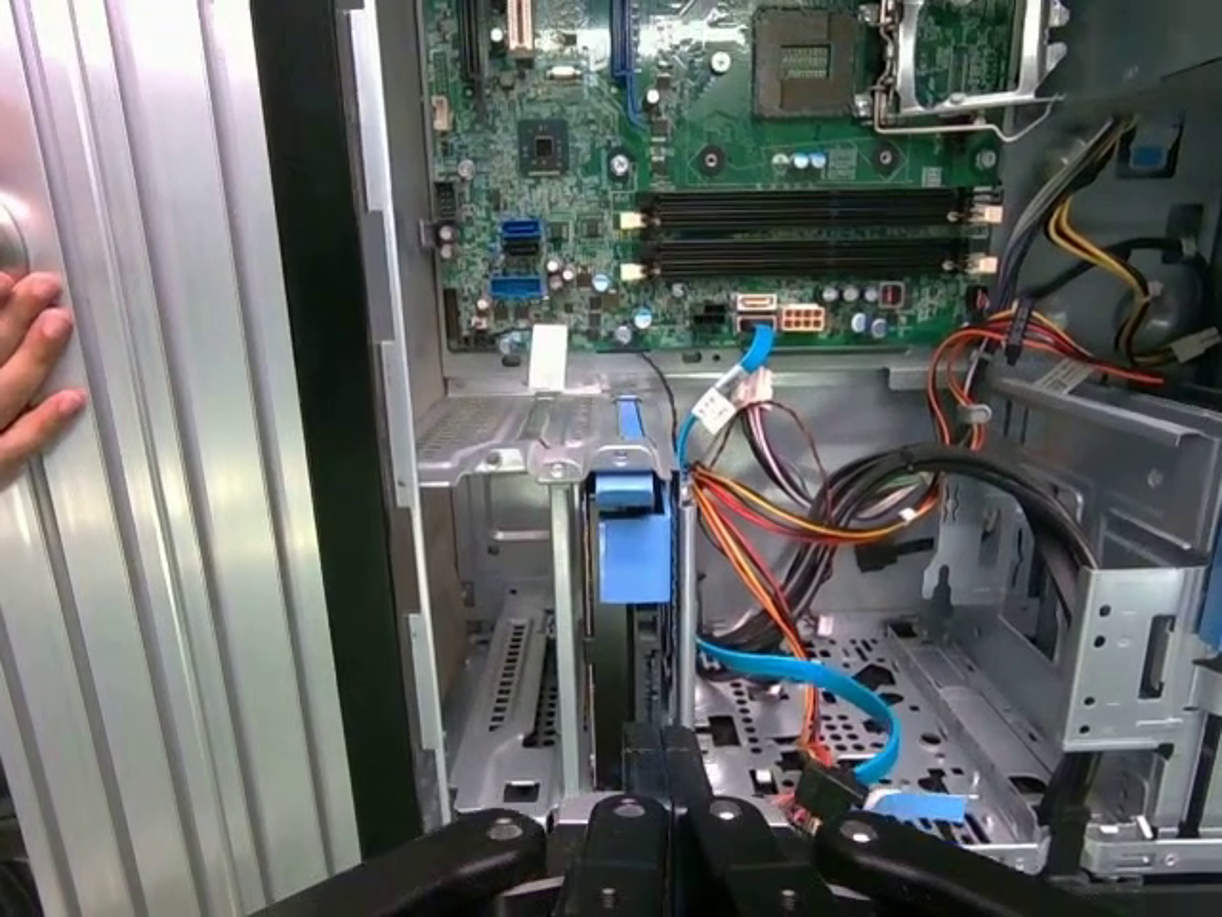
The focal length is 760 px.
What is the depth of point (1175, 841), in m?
0.24
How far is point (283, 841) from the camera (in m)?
0.44
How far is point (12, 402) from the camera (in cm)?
34.3
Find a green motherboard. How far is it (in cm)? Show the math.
Location: (663, 176)
Edges: (434, 176), (997, 176)
Apparent size = 997 - 434 = 563 px
Physical size ≈ 24.5 cm
Distance = focal length · physical size / apparent size = 760 · 24.5 / 563 = 33.1 cm
